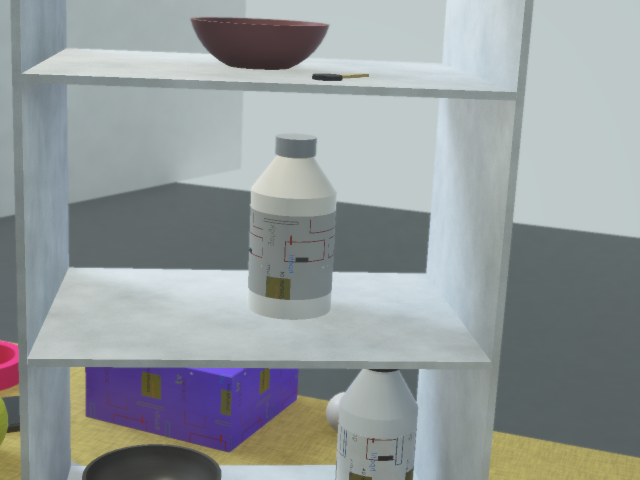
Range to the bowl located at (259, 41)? 69.5 centimeters
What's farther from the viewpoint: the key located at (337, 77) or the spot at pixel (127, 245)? The spot at pixel (127, 245)
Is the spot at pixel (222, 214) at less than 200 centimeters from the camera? No
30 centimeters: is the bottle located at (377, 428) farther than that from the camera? Yes
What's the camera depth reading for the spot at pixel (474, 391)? 73.9 centimeters
